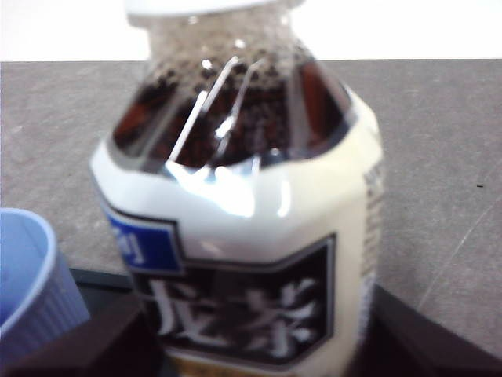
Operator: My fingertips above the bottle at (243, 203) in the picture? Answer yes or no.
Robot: No.
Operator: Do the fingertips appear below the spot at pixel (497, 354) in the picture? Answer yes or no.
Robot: No.
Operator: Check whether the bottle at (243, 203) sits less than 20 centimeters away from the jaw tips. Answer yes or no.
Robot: Yes.
